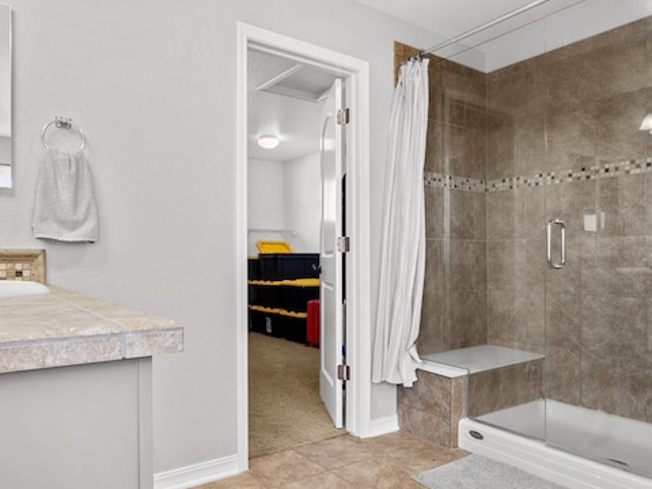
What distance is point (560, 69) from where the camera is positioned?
296 centimetres

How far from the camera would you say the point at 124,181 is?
6.68 ft

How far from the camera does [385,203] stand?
2.95 meters

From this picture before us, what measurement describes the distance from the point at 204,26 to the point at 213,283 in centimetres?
119

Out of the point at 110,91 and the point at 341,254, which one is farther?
the point at 341,254

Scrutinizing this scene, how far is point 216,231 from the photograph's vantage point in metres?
2.30

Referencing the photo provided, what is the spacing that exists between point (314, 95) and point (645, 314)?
2.97 meters

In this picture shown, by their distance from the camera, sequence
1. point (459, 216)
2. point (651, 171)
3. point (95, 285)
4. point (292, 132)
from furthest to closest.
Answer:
point (292, 132) → point (459, 216) → point (651, 171) → point (95, 285)

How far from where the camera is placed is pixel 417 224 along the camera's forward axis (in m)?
2.88

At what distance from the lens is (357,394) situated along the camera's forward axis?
2.85 meters

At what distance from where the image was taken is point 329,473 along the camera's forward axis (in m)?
2.32

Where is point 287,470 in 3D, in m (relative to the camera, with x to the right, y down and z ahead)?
(-0.19, 1.09, 2.35)

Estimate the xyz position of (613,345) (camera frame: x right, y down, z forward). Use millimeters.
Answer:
(1533, 544, 2726)

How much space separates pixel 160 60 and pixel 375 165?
1.33 metres

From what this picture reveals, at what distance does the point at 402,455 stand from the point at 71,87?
7.61 feet

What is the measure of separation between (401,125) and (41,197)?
196 cm

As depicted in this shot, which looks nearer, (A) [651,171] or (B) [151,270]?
(B) [151,270]

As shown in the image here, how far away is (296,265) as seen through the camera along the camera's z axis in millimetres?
6393

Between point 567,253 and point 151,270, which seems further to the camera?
point 567,253

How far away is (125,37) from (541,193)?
2.42 meters

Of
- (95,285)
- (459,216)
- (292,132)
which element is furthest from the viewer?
(292,132)

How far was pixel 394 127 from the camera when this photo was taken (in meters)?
2.95

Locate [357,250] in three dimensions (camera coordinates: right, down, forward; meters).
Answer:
(0.18, 0.04, 2.88)
